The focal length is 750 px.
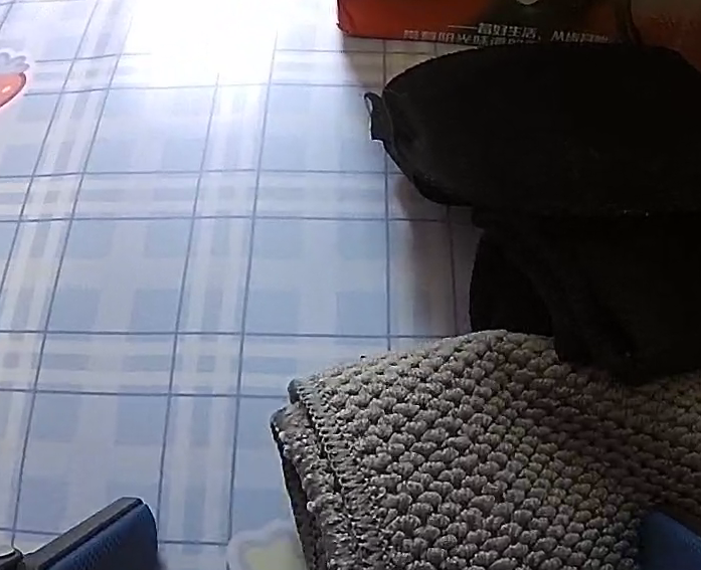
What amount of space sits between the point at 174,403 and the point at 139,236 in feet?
0.17

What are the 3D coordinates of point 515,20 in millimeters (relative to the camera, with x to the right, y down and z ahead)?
(51, -84, 225)

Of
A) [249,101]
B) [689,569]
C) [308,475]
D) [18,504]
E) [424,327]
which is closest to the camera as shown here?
[689,569]

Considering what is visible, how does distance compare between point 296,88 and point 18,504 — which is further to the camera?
point 296,88

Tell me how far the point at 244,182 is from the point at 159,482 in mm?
86

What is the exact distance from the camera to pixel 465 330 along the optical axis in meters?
0.18

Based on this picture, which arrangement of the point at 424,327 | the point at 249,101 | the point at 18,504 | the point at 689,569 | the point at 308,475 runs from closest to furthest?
the point at 689,569, the point at 308,475, the point at 18,504, the point at 424,327, the point at 249,101

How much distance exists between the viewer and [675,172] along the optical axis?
169 millimetres

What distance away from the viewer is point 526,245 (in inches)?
6.33

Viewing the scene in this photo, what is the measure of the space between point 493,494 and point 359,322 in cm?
6.7

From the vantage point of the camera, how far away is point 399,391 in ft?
0.46

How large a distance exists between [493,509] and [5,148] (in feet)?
0.59

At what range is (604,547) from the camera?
4.98 inches

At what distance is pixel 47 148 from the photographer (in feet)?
0.70

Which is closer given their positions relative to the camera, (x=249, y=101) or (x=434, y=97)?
(x=434, y=97)

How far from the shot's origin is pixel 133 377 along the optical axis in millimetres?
176

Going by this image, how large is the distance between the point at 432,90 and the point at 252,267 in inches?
2.63

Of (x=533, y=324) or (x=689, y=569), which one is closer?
(x=689, y=569)

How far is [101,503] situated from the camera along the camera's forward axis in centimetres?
15.9

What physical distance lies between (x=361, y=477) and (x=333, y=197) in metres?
0.10

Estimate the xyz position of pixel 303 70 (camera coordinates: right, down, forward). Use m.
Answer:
(-0.015, -0.068, 0.231)

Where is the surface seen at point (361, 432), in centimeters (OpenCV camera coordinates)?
(0.2, 2.6, 13.2)

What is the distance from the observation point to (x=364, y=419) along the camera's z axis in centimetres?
13.4
